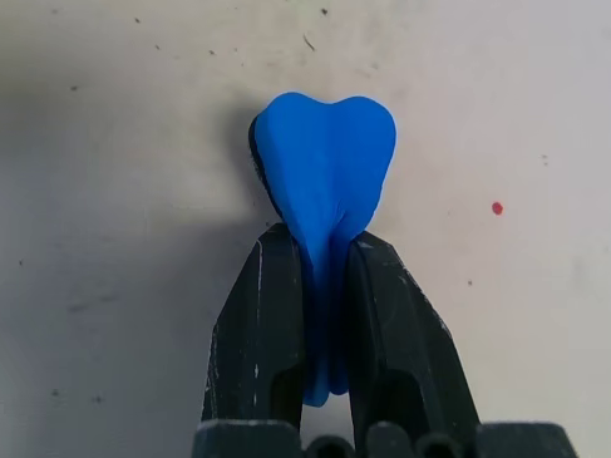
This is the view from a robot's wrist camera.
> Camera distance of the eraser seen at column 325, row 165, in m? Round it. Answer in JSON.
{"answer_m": 0.11}
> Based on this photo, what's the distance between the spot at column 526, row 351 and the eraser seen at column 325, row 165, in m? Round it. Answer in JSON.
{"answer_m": 0.07}
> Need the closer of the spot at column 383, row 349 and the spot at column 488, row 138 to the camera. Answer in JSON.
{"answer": "spot at column 383, row 349"}
